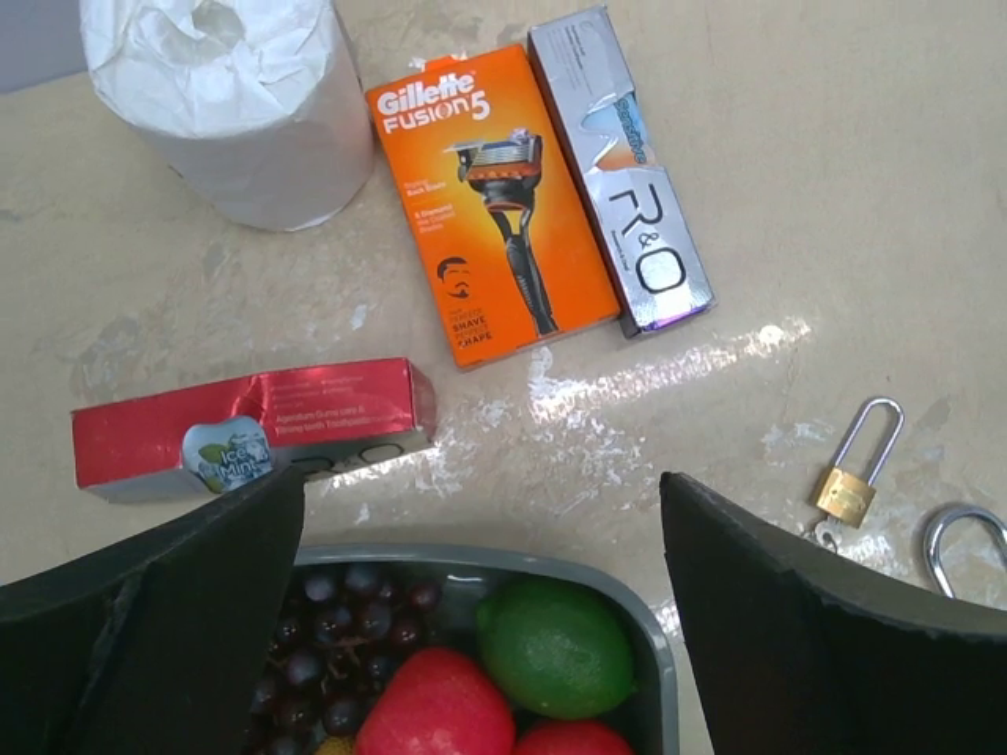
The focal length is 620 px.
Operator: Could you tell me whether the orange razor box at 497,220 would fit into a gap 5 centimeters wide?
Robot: No
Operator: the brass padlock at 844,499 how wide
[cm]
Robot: 2.8 centimeters
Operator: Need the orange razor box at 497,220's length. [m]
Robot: 0.177 meters
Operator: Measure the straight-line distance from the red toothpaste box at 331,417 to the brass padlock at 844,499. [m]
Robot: 0.295 meters
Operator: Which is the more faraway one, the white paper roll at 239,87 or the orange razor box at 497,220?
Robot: The orange razor box
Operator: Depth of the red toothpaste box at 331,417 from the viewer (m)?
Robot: 0.323 meters
